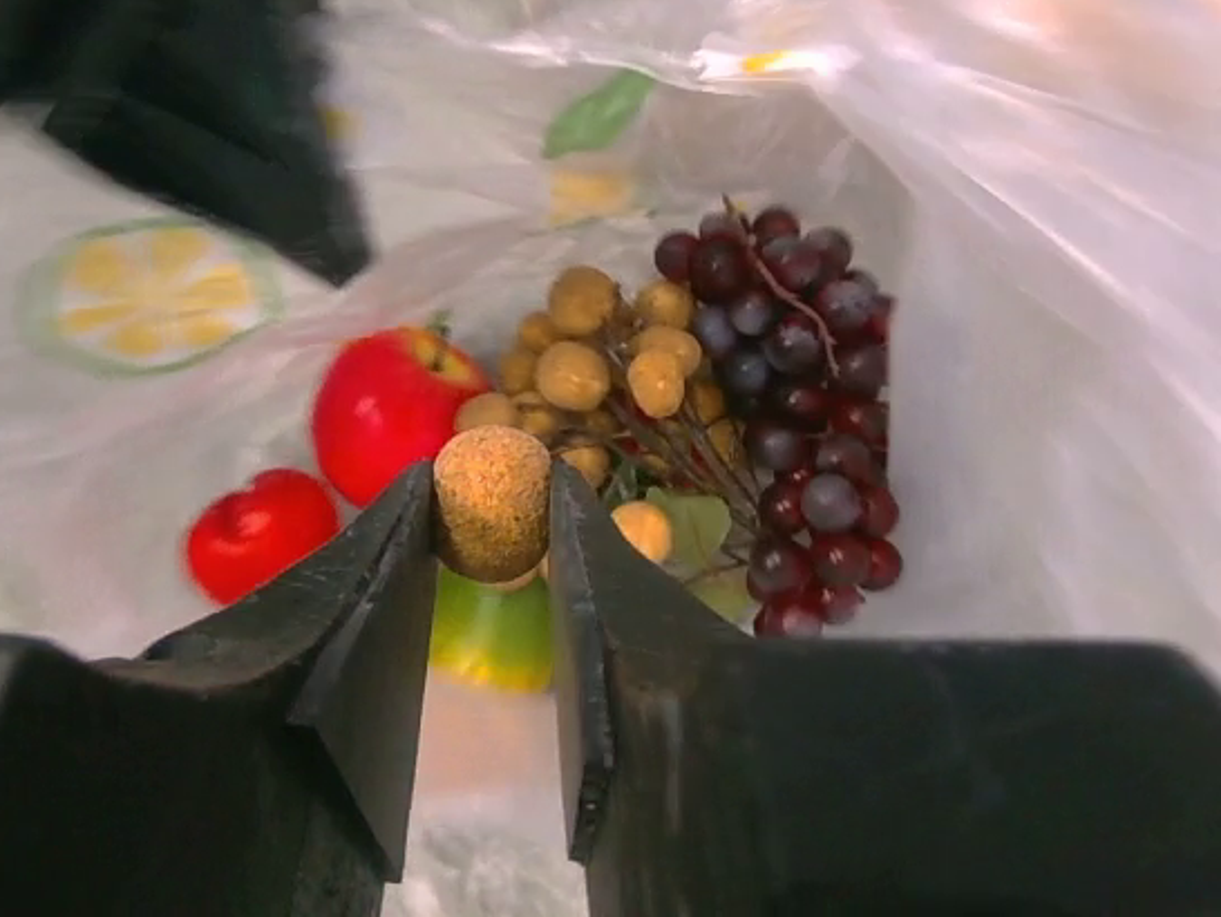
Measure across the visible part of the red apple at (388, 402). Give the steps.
Real span ≈ 7.3 cm
Opposite edges: (321, 470), (449, 342)
Span in the image = √((449 − 321)² + (470 − 342)²) = 181 px
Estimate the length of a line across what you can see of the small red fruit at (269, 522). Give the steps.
Real span ≈ 6.1 cm
Opposite edges: (188, 575), (324, 488)
Span in the image = √((324 − 188)² + (575 − 488)²) = 161 px
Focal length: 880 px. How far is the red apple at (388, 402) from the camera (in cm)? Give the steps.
Depth = focal length × real span / span in the image = 880 × 7.3 / 181 = 35.5 cm
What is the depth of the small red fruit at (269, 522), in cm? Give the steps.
Depth = focal length × real span / span in the image = 880 × 6.1 / 161 = 33.3 cm
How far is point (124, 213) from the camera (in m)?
0.222
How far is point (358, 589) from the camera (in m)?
0.092
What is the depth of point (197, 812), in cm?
5.4
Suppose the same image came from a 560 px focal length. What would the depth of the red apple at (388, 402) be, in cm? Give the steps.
Depth = focal length × real span / span in the image = 560 × 7.3 / 181 = 22.6 cm
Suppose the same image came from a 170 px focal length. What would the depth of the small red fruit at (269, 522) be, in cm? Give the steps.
Depth = focal length × real span / span in the image = 170 × 6.1 / 161 = 6.4 cm
